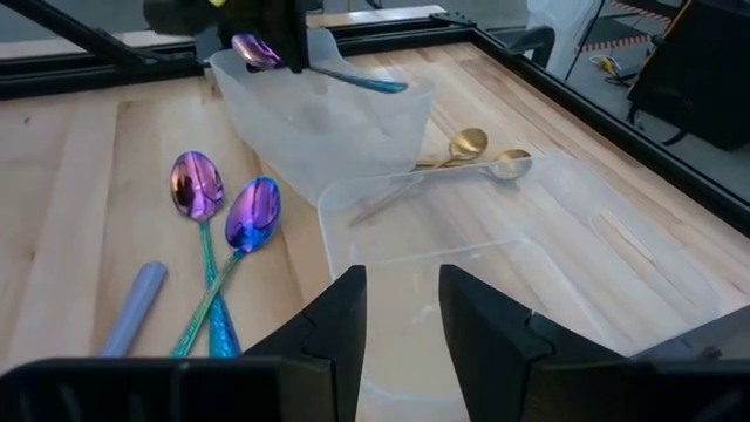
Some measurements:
> If detections are sorted by top-left-origin y in descending order, which comes first, the pale lavender handle at <149, 279> or the lavender-handled utensil at <256, 53>?
the pale lavender handle
> In a 1x2 grid whose cells are indexed by increasing x, which cell contains the lavender utensil at <253, 216>, column 1 or column 0?
column 0
> When listing objects in order starting from the image's right edge, does the lavender utensil at <253, 216> come after or before the gripper?
after
